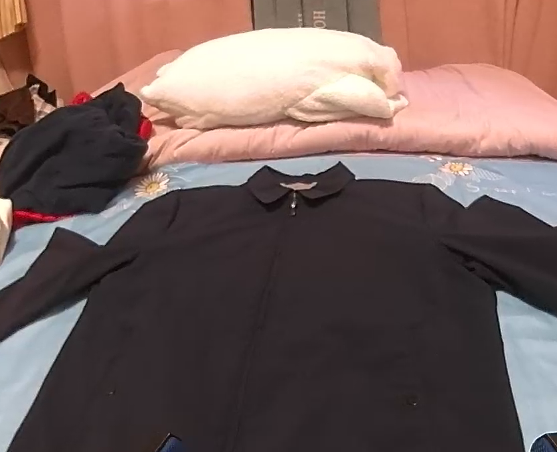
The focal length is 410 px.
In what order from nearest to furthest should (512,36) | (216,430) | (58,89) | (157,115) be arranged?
(216,430) → (157,115) → (512,36) → (58,89)

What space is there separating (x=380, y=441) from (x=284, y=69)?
0.654m

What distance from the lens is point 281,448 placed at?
0.888 feet

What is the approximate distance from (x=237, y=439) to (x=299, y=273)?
0.635 ft

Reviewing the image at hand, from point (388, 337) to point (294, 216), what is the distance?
0.225m

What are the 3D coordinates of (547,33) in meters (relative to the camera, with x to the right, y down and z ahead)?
(0.817, -0.703, 1.045)

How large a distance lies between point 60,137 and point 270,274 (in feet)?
1.822

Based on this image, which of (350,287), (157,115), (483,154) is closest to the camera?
(350,287)

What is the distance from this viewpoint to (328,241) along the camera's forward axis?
478mm

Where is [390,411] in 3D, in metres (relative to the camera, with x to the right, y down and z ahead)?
(0.084, 0.141, 0.283)

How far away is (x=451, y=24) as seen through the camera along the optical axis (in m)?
1.130

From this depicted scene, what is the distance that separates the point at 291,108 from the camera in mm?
748

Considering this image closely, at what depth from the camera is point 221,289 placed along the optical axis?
426 millimetres

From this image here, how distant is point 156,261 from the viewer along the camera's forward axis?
48.8 cm

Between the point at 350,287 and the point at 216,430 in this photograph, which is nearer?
the point at 216,430

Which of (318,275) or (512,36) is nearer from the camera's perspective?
(318,275)

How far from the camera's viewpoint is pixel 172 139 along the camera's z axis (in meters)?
0.824

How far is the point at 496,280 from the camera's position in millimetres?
397

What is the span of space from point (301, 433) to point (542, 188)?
22.90 inches

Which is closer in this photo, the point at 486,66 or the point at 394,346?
the point at 394,346

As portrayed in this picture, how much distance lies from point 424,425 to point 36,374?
439 mm

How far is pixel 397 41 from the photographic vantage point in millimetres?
1199

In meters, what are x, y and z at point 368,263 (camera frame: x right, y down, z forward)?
(0.097, 0.040, 0.438)
